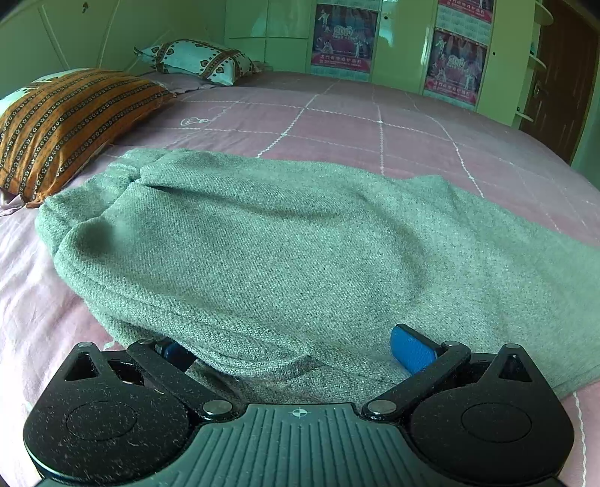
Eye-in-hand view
nearest pick (the spot at x=280, y=372, the spot at x=473, y=127) = the spot at x=280, y=372
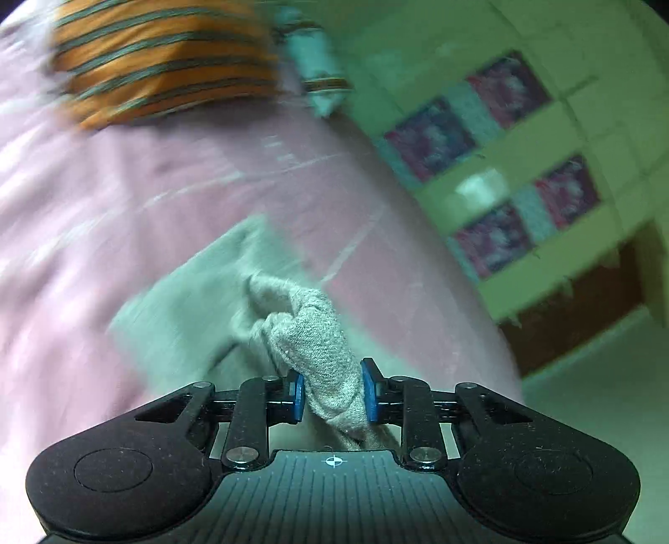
nearest pick (the spot at x=503, y=344, the spot at x=453, y=291) = the spot at x=453, y=291
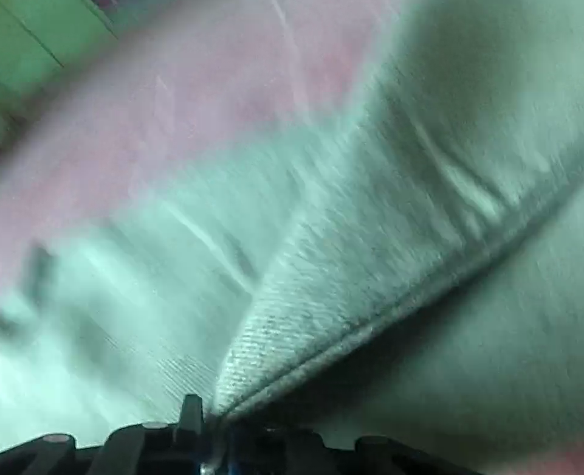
nearest pick (the spot at x=264, y=468, the spot at x=79, y=30) = the spot at x=264, y=468
